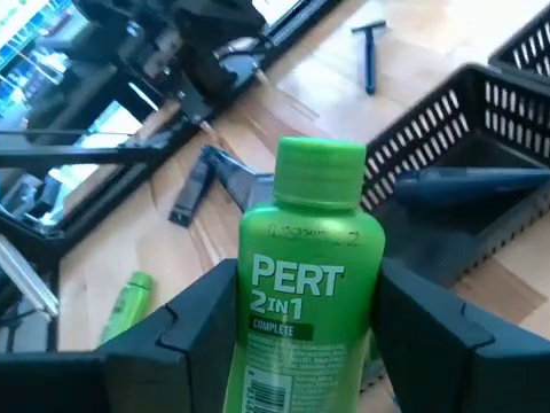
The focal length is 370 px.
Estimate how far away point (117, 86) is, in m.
0.832
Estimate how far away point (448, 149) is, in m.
0.289
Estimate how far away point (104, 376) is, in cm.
3.5
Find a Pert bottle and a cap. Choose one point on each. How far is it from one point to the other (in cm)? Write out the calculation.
Pert bottle: at (312, 241), depth ≈ 8.4 cm
Cap: at (319, 166), depth ≈ 8.6 cm
Offset across the image ≈ 1.7 cm
Depth offset = 8.6 − 8.4 = 0.2 cm
Distance = √(offset across the image² + depth offset²) = √(1.7² + 0.2²) = 1.7 cm
